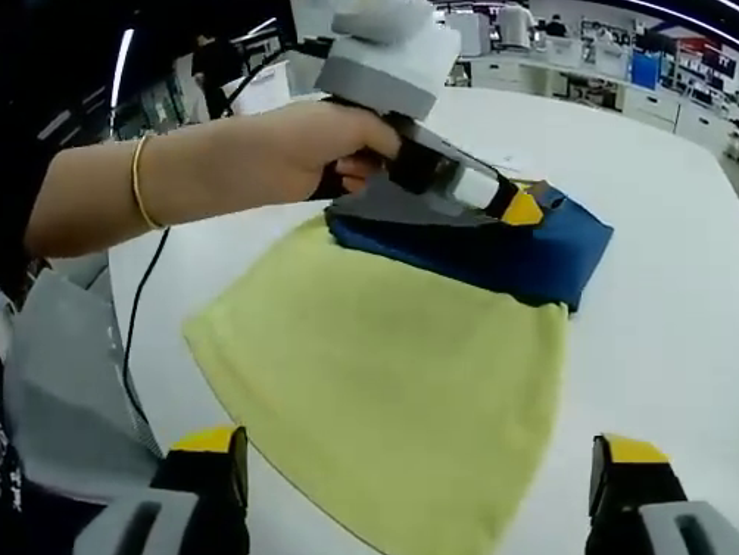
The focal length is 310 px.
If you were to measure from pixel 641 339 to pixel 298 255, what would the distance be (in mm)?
368

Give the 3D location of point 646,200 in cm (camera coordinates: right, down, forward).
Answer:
(40.2, -12.2, 31.2)

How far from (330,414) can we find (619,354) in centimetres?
23.4

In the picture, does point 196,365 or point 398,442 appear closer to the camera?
point 398,442

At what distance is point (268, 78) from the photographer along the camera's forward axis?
1.127 m

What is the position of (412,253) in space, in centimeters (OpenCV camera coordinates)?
(4.4, -2.4, 31.6)

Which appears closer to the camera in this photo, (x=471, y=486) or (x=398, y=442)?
(x=471, y=486)

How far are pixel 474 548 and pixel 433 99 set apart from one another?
25.5cm

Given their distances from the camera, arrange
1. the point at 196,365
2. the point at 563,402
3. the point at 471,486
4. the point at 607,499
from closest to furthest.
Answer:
the point at 607,499 → the point at 471,486 → the point at 563,402 → the point at 196,365

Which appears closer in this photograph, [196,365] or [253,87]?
[196,365]

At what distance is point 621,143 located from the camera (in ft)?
1.506

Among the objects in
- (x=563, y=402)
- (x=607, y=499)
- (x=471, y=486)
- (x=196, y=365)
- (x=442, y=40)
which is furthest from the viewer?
(x=196, y=365)

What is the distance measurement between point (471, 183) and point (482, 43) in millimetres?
2519

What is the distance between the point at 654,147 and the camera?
0.437 m

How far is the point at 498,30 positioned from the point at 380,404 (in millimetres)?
4909

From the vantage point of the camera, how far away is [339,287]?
0.308m

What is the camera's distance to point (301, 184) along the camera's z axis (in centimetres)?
15.8

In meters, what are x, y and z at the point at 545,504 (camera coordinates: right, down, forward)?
(0.103, 0.141, 0.131)

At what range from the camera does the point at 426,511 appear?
150 millimetres

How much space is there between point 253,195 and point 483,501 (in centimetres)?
22.1

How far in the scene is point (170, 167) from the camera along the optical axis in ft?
0.429

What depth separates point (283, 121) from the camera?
0.439 ft

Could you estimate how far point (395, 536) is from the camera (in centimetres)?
14.2
